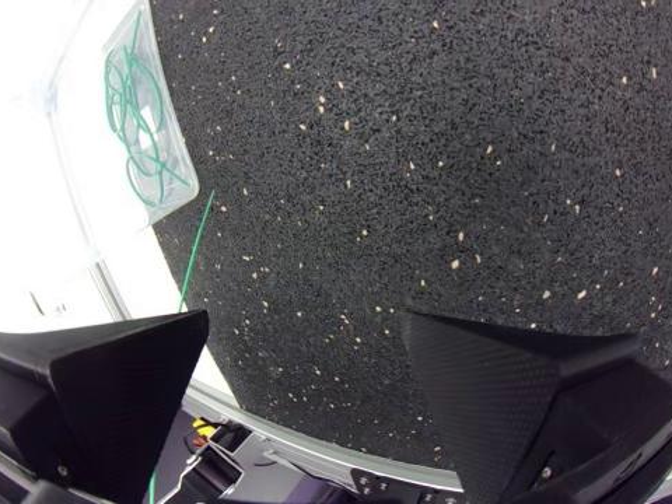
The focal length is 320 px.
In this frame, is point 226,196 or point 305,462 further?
point 305,462

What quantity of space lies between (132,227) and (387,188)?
0.196 meters

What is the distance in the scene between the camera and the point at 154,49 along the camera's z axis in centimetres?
21.8

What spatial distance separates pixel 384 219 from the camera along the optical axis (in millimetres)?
204

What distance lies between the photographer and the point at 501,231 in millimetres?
170

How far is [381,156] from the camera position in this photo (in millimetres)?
185

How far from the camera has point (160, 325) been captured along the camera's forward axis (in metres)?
0.070

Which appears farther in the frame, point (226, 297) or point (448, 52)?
point (226, 297)

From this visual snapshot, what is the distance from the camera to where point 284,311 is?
29.6cm

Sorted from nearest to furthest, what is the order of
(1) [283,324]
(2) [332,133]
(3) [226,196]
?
(2) [332,133] < (3) [226,196] < (1) [283,324]

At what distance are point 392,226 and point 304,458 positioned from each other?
39.9 cm

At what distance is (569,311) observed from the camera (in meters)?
0.166

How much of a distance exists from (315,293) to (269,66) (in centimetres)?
18.0

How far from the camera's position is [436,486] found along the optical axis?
29.0cm

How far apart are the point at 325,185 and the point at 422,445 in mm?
295

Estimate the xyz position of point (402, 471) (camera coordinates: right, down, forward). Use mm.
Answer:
(88, 273, 323)

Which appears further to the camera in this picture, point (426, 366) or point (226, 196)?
point (226, 196)

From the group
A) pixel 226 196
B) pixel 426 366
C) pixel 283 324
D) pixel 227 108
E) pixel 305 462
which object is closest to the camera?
pixel 426 366

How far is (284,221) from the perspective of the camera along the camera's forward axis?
9.62 inches

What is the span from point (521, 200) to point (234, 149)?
0.208 metres

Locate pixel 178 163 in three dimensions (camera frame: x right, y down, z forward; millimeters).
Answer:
(-143, -81, 258)

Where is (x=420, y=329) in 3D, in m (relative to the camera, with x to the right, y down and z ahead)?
(0.026, 0.024, 0.094)

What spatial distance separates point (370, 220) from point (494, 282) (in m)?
0.092
